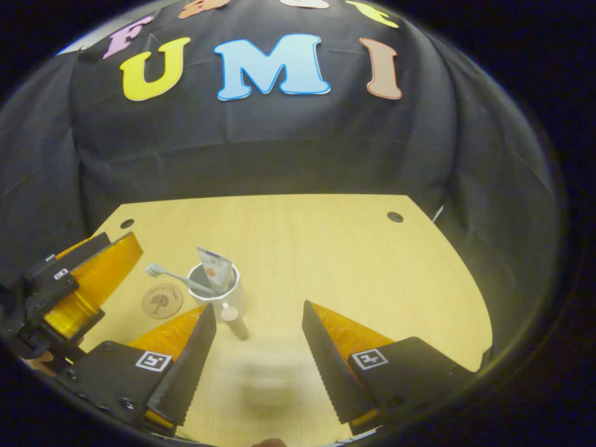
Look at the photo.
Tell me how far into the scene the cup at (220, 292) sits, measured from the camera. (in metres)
0.24 m.
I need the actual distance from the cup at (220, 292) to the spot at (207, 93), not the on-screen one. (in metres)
0.66 m.
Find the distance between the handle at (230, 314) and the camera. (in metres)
0.20 m.
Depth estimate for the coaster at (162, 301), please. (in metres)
0.29 m.
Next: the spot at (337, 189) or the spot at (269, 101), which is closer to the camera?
The spot at (269, 101).
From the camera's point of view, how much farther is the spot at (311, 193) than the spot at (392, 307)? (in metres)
0.41 m.
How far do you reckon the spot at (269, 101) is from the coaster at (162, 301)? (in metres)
0.67 m.
